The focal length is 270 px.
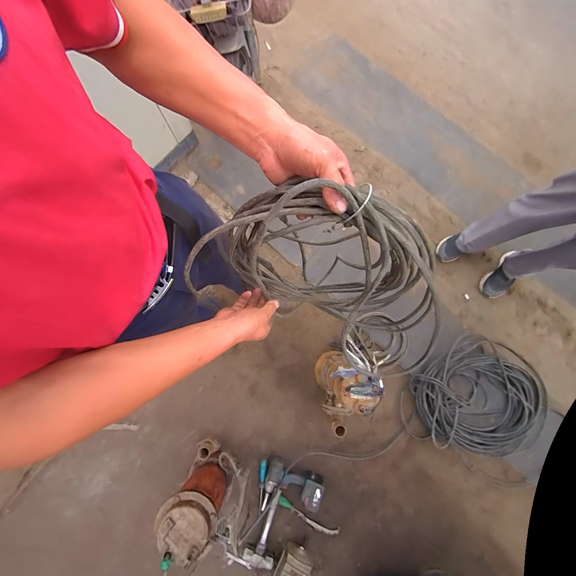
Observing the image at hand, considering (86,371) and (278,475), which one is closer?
(86,371)

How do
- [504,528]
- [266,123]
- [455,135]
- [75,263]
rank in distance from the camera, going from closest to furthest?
[75,263] < [266,123] < [504,528] < [455,135]

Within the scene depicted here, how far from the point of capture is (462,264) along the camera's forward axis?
4.434 ft

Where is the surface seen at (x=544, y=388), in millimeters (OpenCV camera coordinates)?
(1102, 433, 1140)

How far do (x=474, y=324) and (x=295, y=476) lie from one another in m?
1.087

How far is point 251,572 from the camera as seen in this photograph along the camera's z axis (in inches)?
44.14

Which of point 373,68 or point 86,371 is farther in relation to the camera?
point 373,68

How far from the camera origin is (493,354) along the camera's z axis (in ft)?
3.795

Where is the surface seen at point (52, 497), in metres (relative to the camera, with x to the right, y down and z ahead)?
(-0.980, 0.875, 1.105)

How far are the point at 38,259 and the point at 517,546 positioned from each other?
5.791 feet

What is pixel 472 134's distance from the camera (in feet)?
4.791

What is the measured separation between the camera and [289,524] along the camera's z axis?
114.3 centimetres

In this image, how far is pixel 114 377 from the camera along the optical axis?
31.0cm

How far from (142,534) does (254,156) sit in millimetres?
1497

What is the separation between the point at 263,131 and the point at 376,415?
125.6 centimetres

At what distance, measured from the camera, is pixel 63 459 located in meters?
1.170

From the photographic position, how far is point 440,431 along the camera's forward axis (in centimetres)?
110.6

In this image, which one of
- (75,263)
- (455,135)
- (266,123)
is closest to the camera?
(75,263)

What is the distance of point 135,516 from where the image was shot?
1103mm

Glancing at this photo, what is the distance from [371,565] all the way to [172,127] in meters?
2.079

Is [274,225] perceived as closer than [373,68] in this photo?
Yes

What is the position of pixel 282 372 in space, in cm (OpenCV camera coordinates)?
(-2.9, 41.3, 129.4)

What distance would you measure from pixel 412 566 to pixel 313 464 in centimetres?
55.9
